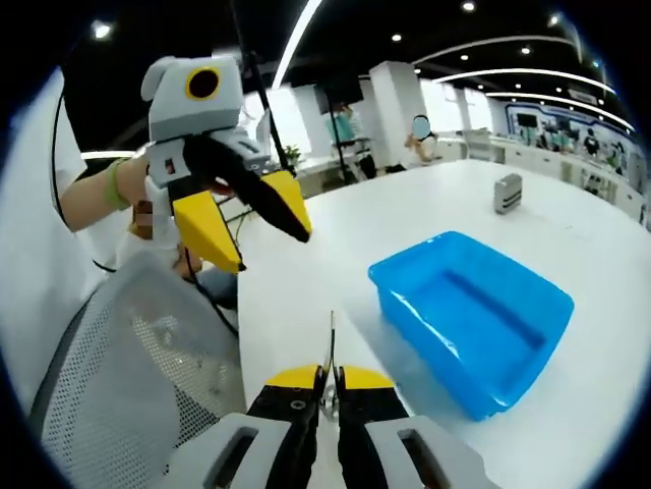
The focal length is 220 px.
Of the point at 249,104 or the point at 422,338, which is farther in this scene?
the point at 249,104

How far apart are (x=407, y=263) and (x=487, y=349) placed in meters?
0.118

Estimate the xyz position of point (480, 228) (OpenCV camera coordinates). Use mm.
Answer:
(262, -56, 300)

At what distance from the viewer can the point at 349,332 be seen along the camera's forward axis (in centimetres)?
20.5

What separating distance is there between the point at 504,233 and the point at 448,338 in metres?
0.246

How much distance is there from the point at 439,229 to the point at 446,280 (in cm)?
14.5

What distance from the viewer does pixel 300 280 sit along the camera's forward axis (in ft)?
1.004

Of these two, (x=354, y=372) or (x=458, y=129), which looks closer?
(x=354, y=372)

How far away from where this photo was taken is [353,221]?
44.3 centimetres

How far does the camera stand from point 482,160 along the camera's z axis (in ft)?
6.635

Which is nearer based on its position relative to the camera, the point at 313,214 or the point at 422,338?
the point at 422,338

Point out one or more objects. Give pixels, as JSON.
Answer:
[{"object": "tweezers", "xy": [333, 345]}]

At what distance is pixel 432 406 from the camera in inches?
4.65

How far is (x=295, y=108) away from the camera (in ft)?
11.561

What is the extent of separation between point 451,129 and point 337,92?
4.515 m

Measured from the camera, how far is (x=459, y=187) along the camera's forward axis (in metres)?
0.496

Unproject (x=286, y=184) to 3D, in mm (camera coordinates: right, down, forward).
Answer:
(-24, -44, 116)

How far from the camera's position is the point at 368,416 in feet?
0.189
